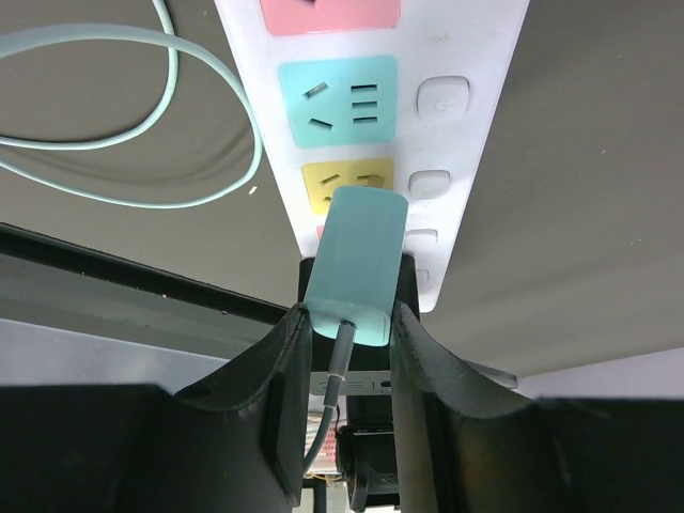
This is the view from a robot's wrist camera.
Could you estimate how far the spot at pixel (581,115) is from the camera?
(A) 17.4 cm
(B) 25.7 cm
A
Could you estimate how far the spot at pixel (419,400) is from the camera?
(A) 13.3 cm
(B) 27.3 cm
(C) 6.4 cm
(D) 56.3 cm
C
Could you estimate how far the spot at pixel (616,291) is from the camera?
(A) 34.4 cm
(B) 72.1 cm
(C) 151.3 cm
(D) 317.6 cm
A
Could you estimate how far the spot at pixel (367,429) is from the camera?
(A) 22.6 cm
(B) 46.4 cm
B
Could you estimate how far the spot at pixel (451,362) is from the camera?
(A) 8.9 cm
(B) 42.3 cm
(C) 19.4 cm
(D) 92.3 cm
A
